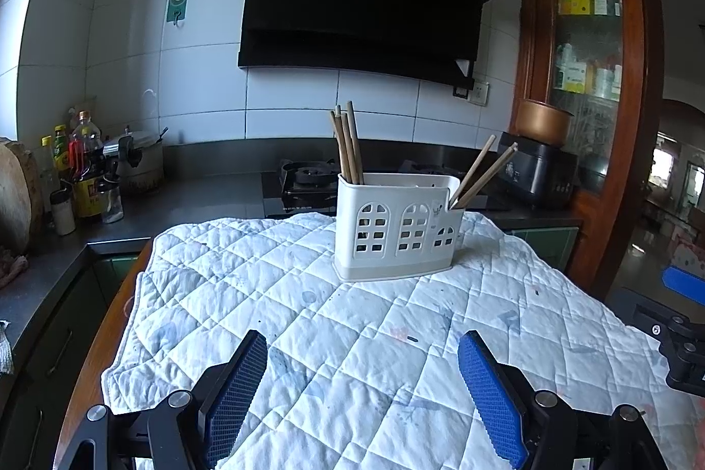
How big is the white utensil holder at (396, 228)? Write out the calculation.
True span ≈ 15.7 cm
Edges: (399, 173), (399, 278)
Span in the image = 278 − 173 = 105 px
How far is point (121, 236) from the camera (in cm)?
55.6
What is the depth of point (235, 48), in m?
0.852
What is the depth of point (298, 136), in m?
1.085
